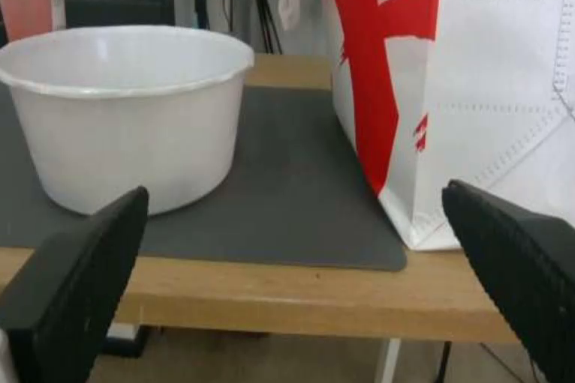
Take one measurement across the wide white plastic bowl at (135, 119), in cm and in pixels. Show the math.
True size: about 17.6 cm
Edges: (19, 119), (237, 119)
Apparent size = 237 - 19 = 218 px
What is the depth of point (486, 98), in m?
0.266
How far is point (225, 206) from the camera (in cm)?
33.2
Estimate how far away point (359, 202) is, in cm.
34.9
